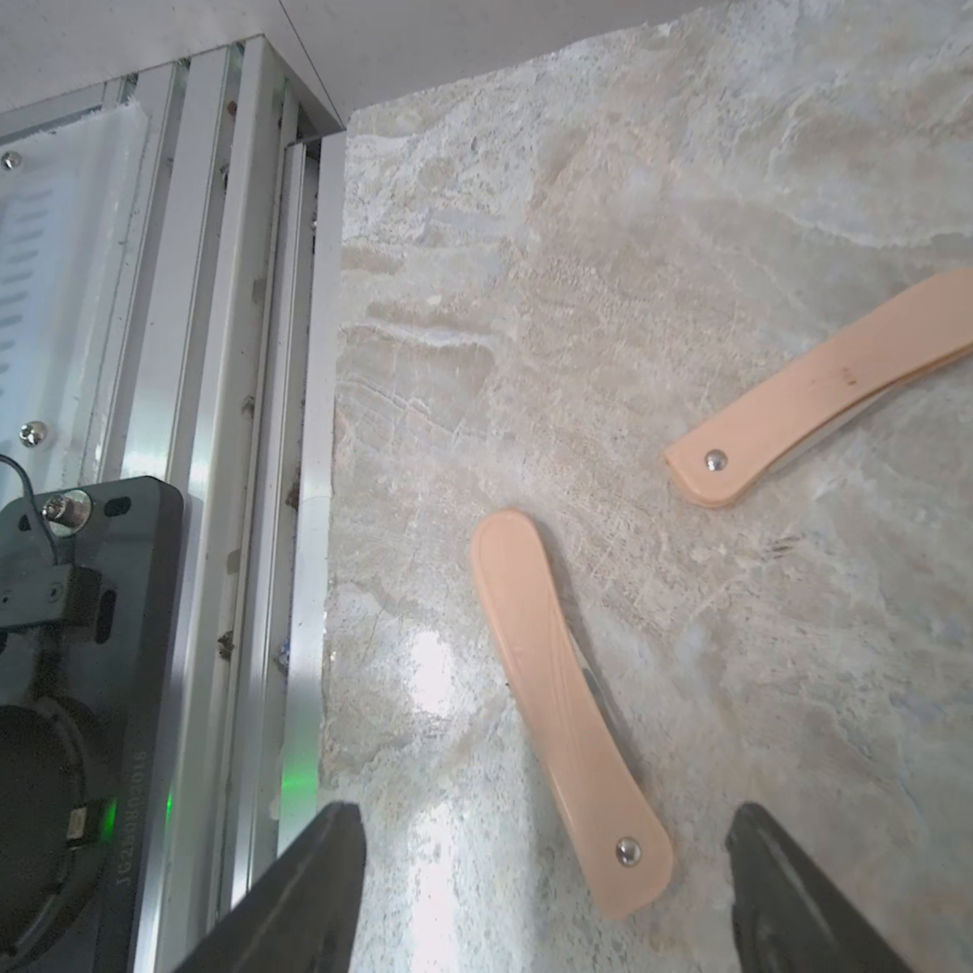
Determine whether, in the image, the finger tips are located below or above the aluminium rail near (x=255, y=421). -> Below.
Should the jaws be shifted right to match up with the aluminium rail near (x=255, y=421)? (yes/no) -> No.
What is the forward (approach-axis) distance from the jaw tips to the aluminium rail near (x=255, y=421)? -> About 14.0 centimeters.
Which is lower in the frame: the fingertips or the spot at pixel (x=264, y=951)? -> The spot at pixel (x=264, y=951).
